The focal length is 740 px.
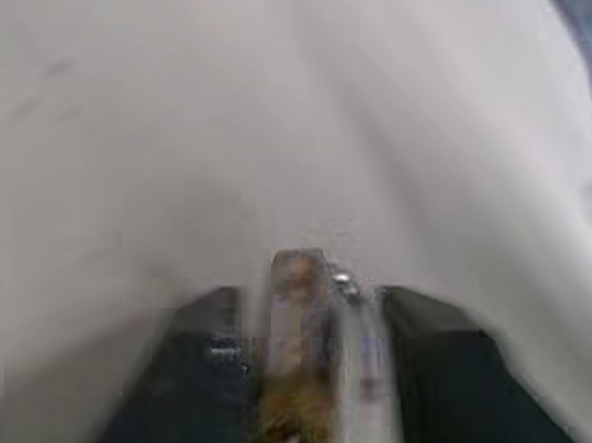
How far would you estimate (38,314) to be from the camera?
0.08m

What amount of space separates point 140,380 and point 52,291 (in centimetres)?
1.8

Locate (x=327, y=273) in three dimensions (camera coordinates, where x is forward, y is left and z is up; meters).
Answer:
(0.111, -0.005, -0.008)

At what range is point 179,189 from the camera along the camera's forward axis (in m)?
0.11

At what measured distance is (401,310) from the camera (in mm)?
92

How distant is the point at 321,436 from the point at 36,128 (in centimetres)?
5.3

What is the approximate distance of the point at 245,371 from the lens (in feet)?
0.26

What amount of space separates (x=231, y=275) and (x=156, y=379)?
0.120 feet

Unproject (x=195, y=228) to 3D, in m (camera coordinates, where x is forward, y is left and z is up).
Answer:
(0.110, 0.015, -0.001)

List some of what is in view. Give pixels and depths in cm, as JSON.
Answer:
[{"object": "brass padlock", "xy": [296, 369], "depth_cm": 8.8}]

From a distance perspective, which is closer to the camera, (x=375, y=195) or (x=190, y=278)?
(x=190, y=278)

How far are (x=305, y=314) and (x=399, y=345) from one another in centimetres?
1.5

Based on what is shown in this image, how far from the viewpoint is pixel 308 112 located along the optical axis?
0.501ft

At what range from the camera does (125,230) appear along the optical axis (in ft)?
0.32

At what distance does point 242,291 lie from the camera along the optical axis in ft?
0.34

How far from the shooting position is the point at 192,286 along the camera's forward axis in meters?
0.10

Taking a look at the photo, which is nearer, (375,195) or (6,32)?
(6,32)
